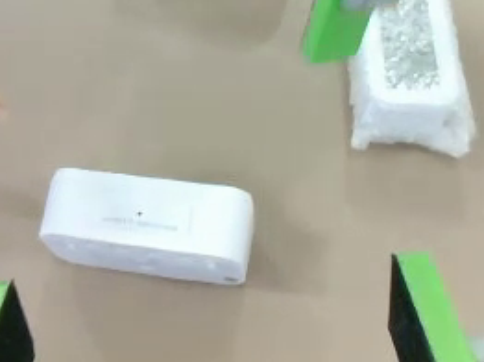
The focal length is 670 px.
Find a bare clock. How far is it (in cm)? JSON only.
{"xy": [146, 224], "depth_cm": 40.9}
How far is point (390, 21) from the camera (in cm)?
50.2
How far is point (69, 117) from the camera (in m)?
0.543
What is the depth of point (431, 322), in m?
0.110
